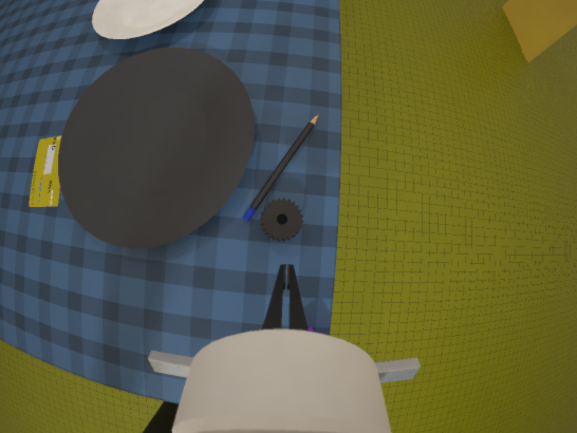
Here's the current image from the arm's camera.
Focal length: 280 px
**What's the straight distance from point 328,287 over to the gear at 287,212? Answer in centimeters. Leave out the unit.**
8.1

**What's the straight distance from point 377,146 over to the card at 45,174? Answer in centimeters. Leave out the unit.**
105.1

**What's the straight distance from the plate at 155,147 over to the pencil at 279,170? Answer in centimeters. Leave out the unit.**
12.8

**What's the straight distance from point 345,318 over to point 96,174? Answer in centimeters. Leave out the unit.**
90.7

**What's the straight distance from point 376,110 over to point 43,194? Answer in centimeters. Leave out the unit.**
113.3

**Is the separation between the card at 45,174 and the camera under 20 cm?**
no

